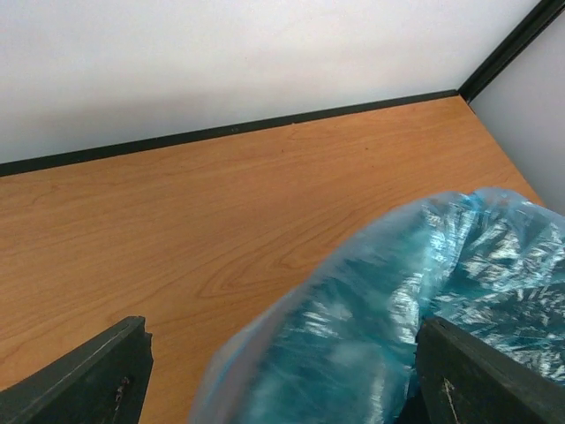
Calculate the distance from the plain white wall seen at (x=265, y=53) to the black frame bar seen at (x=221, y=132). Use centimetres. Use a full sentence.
The segment joining the plain white wall seen at (x=265, y=53) and the black frame bar seen at (x=221, y=132) has a length of 12.7cm.
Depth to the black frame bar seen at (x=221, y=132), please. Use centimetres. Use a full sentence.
The black frame bar seen at (x=221, y=132) is at a depth of 48.9cm.
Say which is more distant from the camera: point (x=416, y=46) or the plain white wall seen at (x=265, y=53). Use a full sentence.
In terms of distance to the camera, between point (x=416, y=46) and the plain white wall seen at (x=265, y=53) the larger belongs to point (x=416, y=46).
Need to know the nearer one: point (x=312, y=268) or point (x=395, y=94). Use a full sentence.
Checking point (x=312, y=268) against point (x=395, y=94), the one with less depth is point (x=312, y=268).
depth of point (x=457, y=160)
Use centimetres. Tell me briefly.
Point (x=457, y=160) lies at roughly 58.2cm from the camera.
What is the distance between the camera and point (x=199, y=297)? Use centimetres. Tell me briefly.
Along the camera's viewing axis, point (x=199, y=297) is 37.1cm out.
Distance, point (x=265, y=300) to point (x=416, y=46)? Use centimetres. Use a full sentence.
The vector from point (x=265, y=300) to point (x=416, y=46) has a length of 44.1cm.
